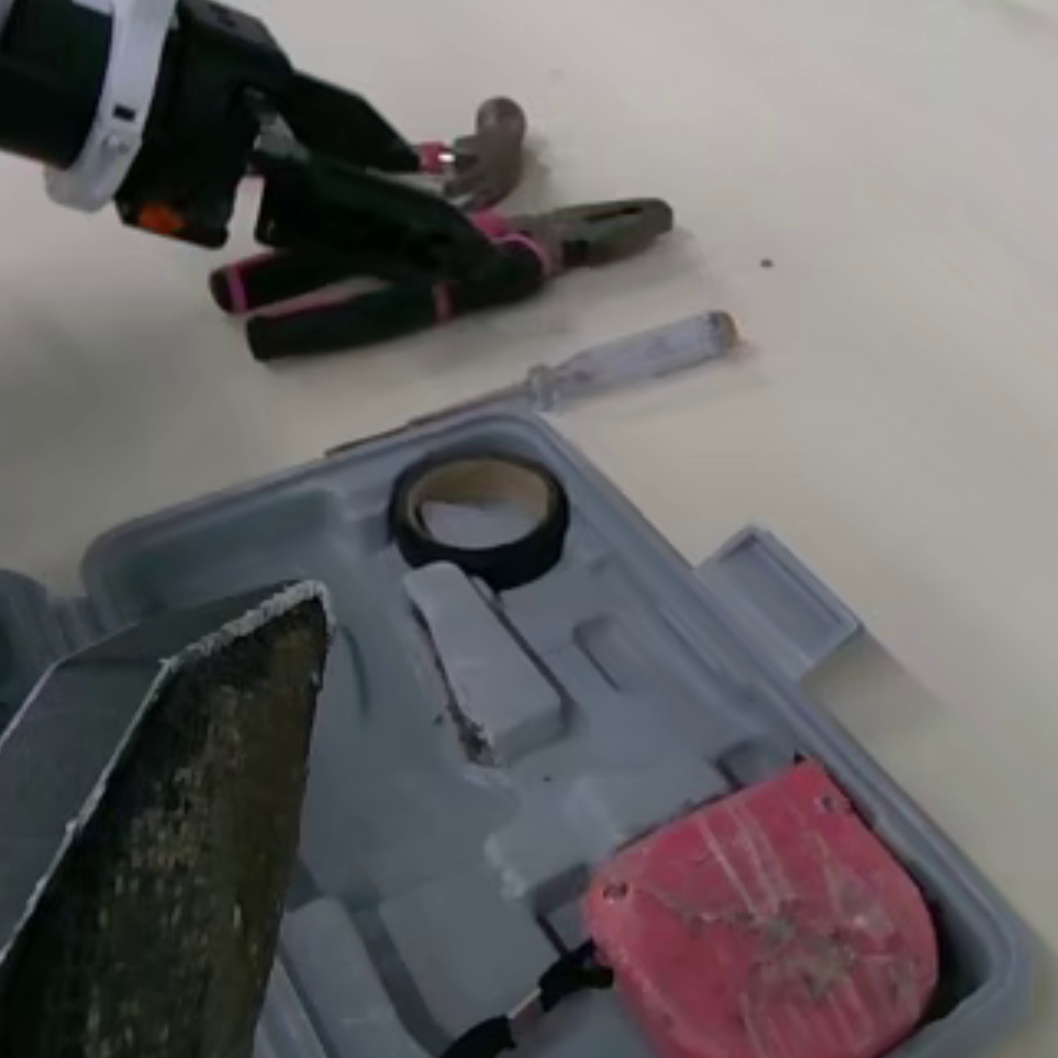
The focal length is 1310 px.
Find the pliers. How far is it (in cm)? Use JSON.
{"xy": [308, 298], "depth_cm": 40.5}
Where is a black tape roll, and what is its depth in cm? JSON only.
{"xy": [456, 476], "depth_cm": 34.2}
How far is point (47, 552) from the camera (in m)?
0.334
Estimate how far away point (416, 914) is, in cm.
25.1
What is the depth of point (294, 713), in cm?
9.5
